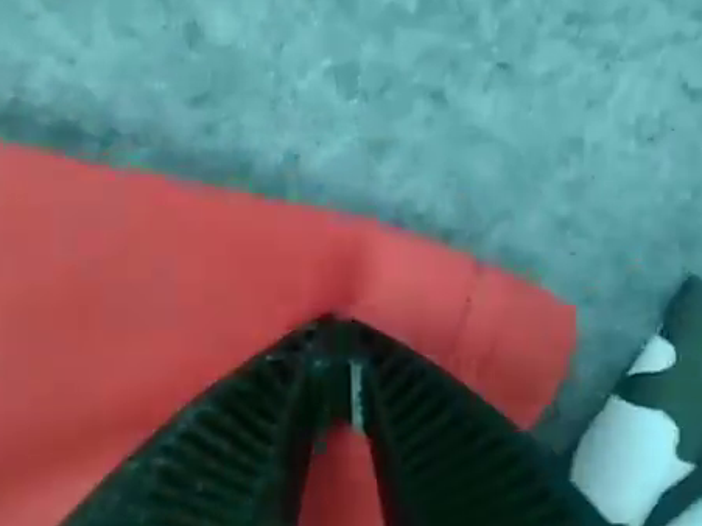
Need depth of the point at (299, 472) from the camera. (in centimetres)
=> approx. 10.9 centimetres
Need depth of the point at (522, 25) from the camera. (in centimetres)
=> approx. 11.3 centimetres
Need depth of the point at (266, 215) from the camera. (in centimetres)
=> approx. 11.8 centimetres
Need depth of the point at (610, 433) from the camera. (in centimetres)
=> approx. 12.4 centimetres
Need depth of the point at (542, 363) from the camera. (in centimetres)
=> approx. 12.7 centimetres
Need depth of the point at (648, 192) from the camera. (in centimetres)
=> approx. 12.1 centimetres
